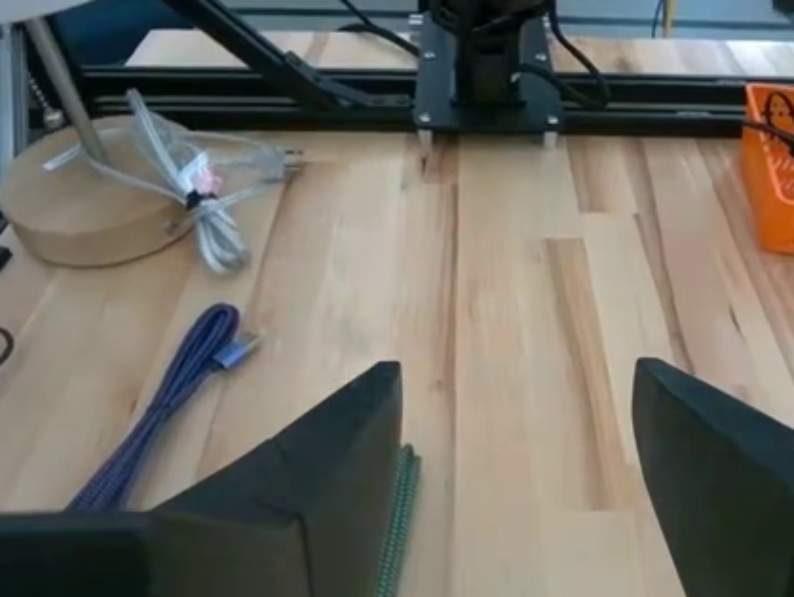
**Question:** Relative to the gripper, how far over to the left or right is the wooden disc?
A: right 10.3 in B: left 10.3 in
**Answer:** B: left 10.3 in

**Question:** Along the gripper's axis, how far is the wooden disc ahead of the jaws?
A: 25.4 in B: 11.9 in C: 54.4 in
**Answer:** B: 11.9 in

